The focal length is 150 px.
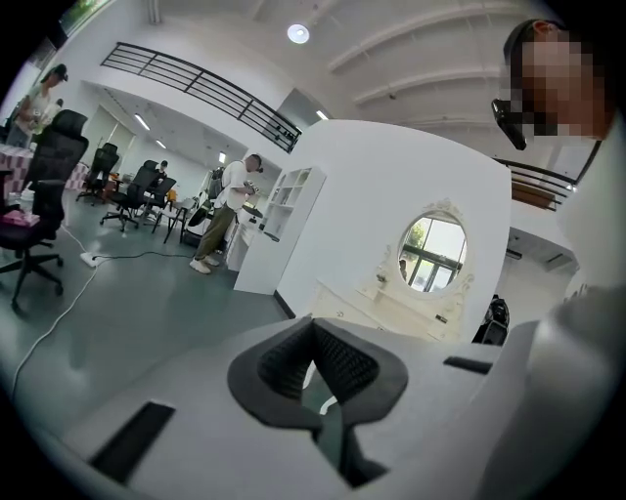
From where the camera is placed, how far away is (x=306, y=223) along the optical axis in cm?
201.8

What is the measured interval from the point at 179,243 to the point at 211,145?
3.140 meters

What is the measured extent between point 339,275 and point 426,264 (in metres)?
0.733

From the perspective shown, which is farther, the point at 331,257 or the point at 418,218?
the point at 331,257

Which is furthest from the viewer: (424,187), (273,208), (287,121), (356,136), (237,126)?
(287,121)

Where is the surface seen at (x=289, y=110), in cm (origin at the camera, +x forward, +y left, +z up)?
(379.4, 76.0, 450.8)

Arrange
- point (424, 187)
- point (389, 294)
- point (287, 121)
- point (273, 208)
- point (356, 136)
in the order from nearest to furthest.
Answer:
point (389, 294)
point (424, 187)
point (356, 136)
point (273, 208)
point (287, 121)

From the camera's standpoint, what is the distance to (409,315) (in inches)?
31.09

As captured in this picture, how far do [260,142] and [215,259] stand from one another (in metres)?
2.994

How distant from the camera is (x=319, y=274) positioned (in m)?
1.548

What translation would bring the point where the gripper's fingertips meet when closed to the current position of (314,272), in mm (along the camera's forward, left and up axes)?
(1502, -17, -231)

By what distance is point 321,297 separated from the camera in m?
0.879

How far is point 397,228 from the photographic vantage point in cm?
106.7

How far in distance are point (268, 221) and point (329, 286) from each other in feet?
6.184

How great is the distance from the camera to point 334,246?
4.965ft

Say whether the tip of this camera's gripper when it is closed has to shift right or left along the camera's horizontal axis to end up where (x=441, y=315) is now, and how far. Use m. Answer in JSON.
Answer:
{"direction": "right", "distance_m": 0.759}

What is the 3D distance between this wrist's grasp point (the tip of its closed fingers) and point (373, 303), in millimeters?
977

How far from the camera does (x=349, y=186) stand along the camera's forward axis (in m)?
1.612

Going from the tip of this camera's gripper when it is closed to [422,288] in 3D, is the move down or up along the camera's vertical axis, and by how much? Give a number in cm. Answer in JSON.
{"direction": "down", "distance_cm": 22.5}

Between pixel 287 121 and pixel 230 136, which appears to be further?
pixel 287 121

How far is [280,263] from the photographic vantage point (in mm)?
1989

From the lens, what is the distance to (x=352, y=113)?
13.708ft

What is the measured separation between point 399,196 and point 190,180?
21.336 ft

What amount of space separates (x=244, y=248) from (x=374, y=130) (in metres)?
2.563

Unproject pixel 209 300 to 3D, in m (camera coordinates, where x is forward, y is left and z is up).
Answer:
(1.283, 1.044, -0.543)

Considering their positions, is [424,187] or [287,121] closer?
[424,187]

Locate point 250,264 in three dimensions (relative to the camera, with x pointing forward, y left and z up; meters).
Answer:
(1.737, 0.756, -0.209)
